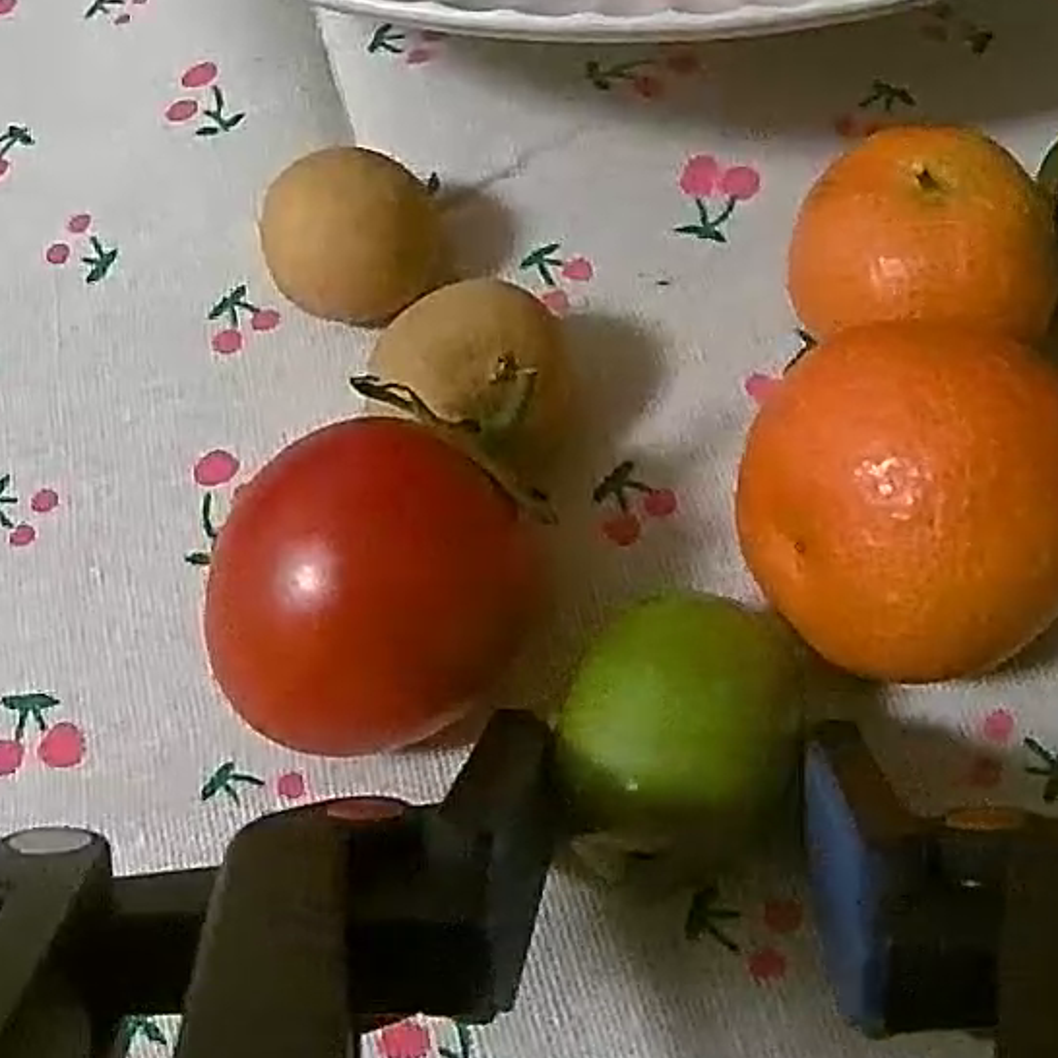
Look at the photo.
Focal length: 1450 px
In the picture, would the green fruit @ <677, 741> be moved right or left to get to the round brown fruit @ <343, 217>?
left

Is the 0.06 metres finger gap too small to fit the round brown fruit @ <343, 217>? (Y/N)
N

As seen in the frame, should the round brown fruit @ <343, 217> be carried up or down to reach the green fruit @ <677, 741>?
down

